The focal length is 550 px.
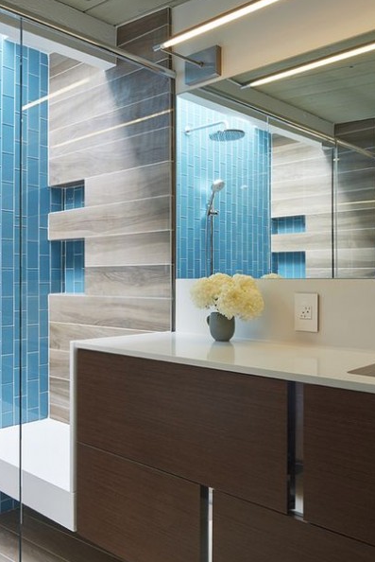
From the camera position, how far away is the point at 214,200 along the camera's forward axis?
226cm

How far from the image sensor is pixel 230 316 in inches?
76.7

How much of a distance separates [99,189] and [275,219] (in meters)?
0.81

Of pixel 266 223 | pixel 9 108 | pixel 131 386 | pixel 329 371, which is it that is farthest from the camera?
pixel 9 108

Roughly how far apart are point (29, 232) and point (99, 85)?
2.59 feet

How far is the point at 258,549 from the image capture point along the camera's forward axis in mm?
1421

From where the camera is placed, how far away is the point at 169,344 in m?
1.89

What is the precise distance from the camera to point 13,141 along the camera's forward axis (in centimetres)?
246

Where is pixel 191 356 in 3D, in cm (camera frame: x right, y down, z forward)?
(1, 22, 163)

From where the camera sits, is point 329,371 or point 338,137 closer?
point 329,371

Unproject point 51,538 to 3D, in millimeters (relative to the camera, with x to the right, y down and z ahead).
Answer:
(-542, 1026, 2139)

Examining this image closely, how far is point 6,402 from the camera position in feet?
7.48

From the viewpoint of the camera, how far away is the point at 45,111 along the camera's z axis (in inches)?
81.4

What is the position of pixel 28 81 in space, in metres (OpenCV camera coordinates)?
(-0.58, -0.72, 1.99)

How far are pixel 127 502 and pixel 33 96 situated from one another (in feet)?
4.80

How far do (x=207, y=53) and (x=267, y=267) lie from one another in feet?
2.99

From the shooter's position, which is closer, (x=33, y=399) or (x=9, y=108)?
(x=33, y=399)

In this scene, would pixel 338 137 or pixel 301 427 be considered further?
pixel 338 137

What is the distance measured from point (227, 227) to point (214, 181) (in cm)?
21

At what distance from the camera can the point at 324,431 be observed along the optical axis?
4.29 feet

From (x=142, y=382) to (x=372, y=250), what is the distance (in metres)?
0.87

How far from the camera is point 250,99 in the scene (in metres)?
2.15

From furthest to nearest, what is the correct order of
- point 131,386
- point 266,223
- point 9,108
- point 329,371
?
point 9,108
point 266,223
point 131,386
point 329,371
